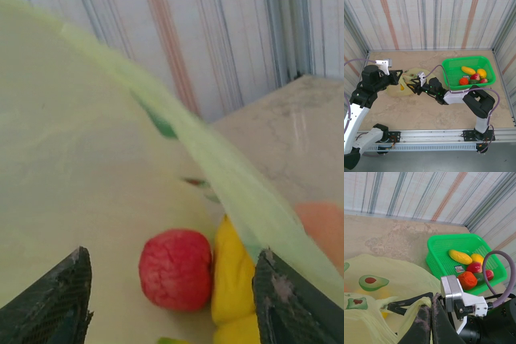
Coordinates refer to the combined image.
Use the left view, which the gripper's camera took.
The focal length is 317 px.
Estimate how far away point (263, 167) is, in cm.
42.2
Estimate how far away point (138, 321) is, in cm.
27.7
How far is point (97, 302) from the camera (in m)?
0.30
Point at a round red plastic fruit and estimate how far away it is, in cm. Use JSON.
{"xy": [174, 268], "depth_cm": 24.0}
